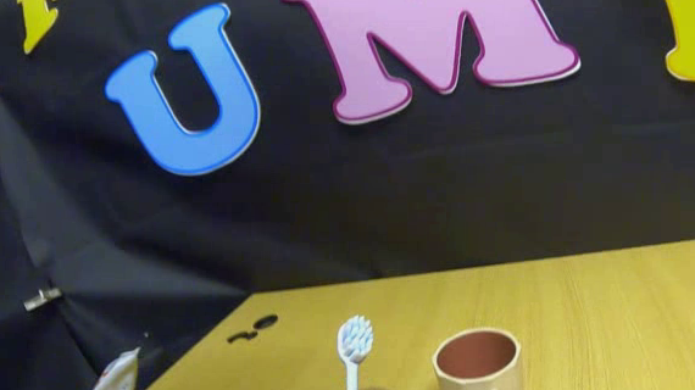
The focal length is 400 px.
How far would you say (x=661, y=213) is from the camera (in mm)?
482

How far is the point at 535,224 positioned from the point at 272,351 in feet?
1.599

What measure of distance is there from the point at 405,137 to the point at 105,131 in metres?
0.592

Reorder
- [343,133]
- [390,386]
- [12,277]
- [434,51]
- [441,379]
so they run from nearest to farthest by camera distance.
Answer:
[441,379] < [390,386] < [434,51] < [343,133] < [12,277]

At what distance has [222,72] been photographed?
59.2 centimetres

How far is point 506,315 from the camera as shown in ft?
1.590

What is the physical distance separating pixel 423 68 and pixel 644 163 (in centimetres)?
35.5

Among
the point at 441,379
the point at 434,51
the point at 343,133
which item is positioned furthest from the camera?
the point at 343,133

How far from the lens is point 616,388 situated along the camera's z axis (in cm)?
27.4

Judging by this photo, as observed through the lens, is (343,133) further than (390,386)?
Yes

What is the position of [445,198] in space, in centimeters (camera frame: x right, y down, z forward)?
(15.2, 0.2, 60.1)

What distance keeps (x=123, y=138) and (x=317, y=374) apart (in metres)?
0.621

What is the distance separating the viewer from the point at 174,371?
23.90 inches

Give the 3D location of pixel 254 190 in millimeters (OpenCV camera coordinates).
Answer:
(-162, -13, 677)

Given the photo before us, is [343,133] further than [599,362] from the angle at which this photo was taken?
Yes

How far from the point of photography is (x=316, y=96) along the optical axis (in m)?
0.575

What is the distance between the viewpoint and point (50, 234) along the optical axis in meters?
0.797

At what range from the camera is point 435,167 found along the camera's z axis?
578 mm

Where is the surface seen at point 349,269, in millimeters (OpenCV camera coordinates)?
(4, 163, 743)

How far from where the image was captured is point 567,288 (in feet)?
1.638

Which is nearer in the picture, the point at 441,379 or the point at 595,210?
the point at 441,379

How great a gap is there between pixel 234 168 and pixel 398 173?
0.914 feet
